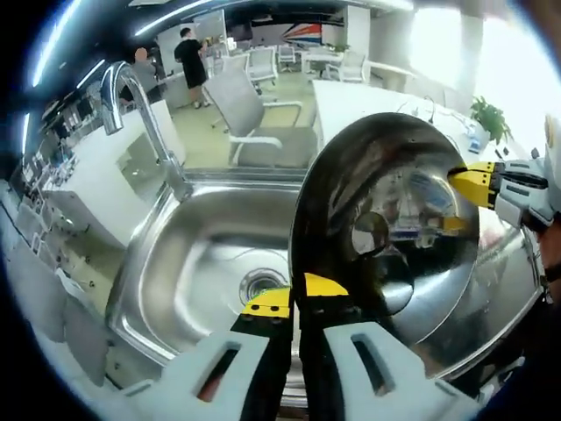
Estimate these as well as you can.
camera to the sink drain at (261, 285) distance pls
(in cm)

Approximately 38.7 cm

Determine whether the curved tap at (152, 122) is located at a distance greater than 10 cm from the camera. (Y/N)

Y

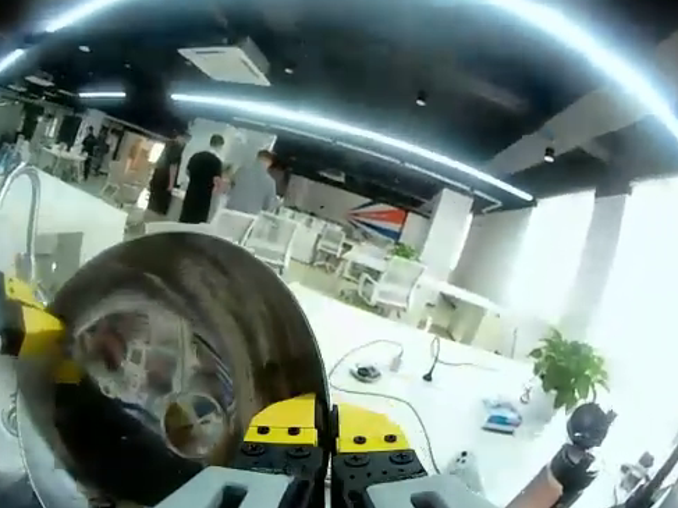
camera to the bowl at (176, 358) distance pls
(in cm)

Approximately 13.9 cm

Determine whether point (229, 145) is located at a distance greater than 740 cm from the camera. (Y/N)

N

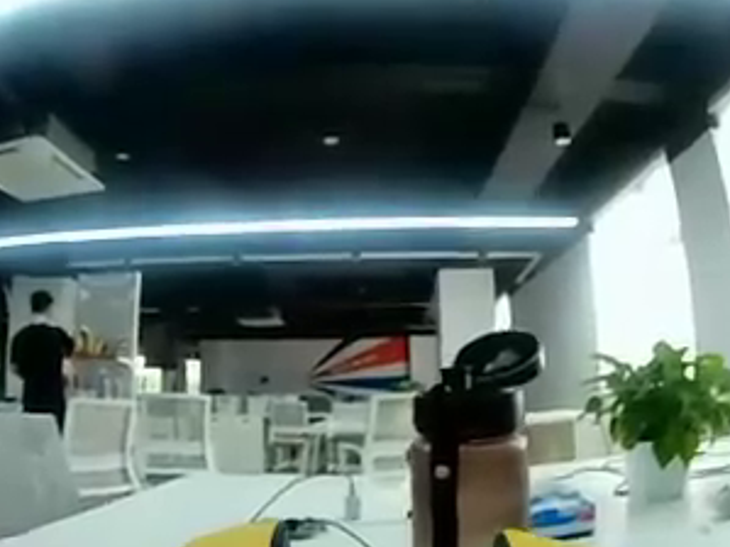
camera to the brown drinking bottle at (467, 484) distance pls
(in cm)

Approximately 27.3 cm

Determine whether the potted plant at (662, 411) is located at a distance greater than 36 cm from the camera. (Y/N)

Y

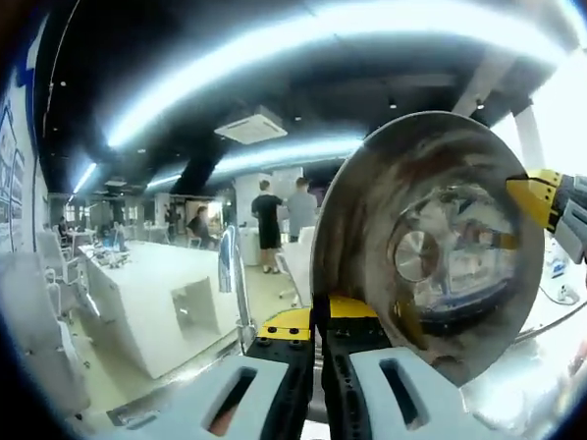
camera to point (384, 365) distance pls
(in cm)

Approximately 5.5 cm

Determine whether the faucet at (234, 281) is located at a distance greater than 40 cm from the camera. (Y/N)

N

